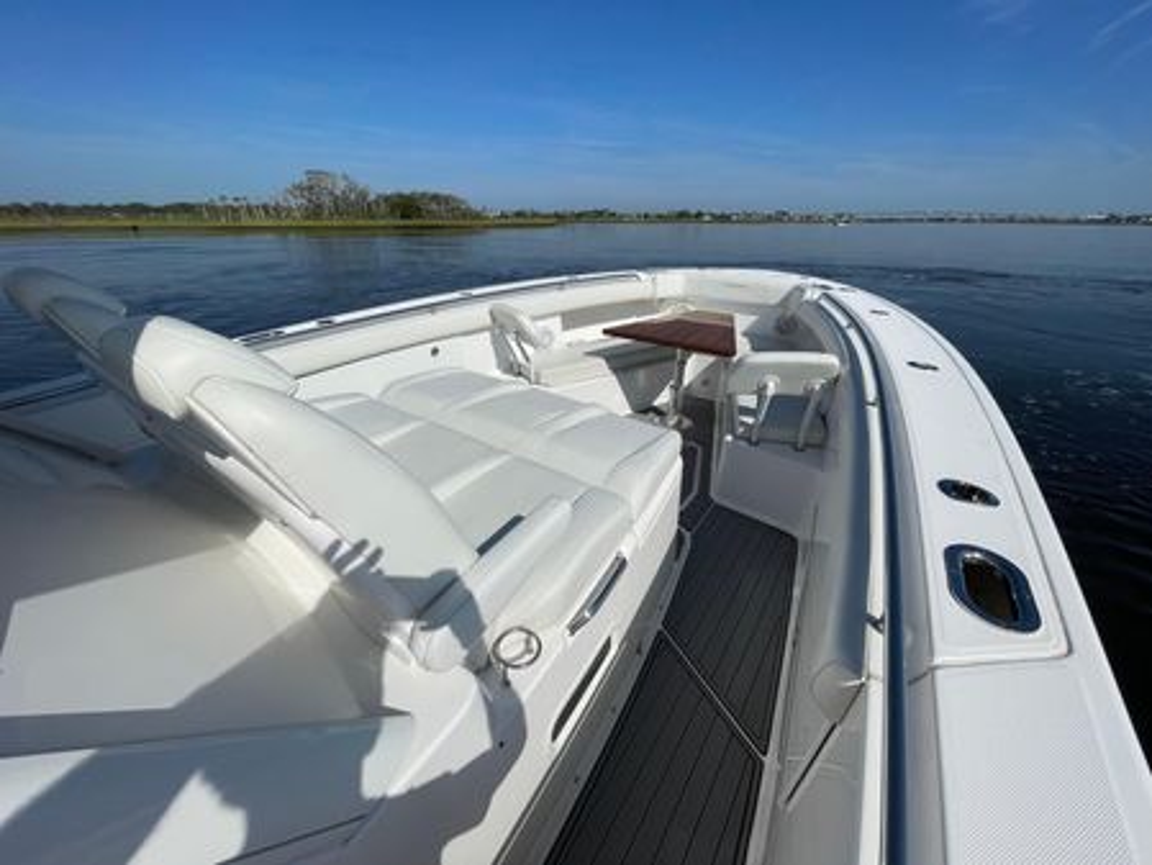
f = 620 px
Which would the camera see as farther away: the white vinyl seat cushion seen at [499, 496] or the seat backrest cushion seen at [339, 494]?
the white vinyl seat cushion
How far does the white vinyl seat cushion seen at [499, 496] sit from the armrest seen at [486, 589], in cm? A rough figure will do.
Around 54 cm, point to point.
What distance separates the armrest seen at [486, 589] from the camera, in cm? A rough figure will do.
About 137 cm from the camera.
